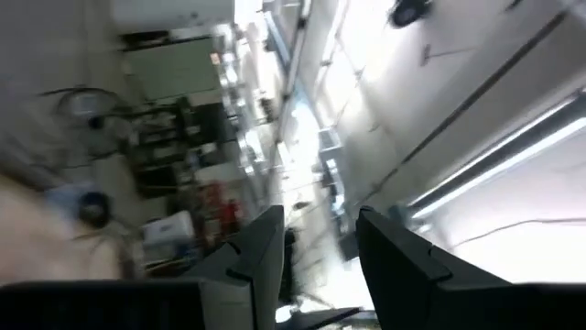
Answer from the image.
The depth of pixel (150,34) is 299.6 cm.
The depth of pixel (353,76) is 223.6 cm.
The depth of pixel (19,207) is 35.1 cm.
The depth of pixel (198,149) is 281.8 cm.
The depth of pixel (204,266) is 6.4 cm.
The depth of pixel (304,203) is 328.2 cm.
